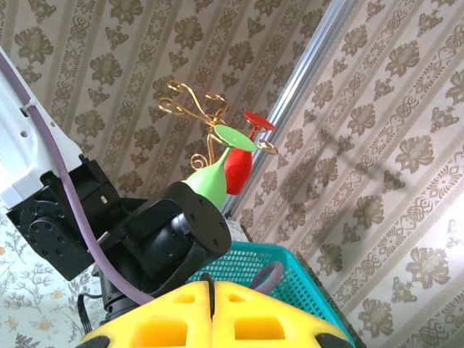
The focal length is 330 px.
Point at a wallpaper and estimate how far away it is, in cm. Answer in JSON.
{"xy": [365, 192], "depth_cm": 65.3}
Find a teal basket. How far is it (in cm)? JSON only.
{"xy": [247, 258], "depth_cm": 71.4}
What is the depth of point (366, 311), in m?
0.604
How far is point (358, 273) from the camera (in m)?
0.635
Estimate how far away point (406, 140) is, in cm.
59.9
